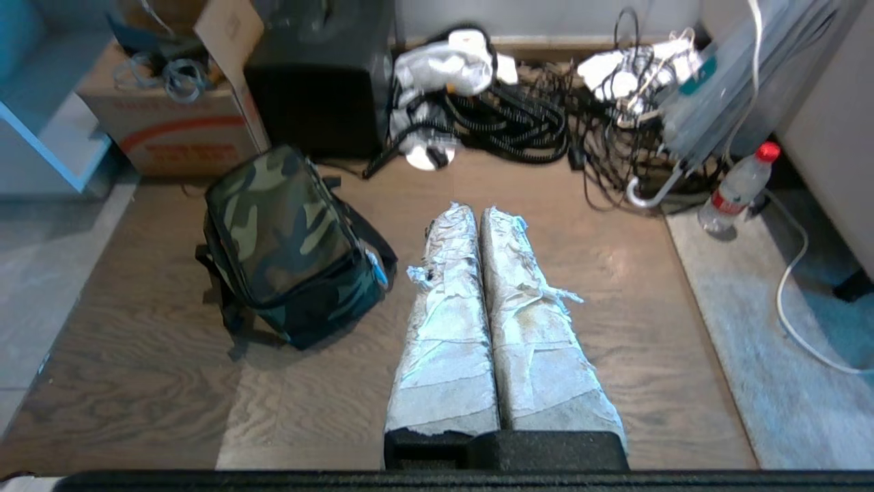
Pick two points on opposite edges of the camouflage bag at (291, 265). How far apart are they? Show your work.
Real size ≈ 34.1 cm
Opposite edges: (224, 176), (339, 328)
Size in pixels = √((339 - 224)² + (328 - 176)²) = 191 px
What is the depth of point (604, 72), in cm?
110.8
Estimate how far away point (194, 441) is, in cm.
69.6
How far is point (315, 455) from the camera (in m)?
0.68
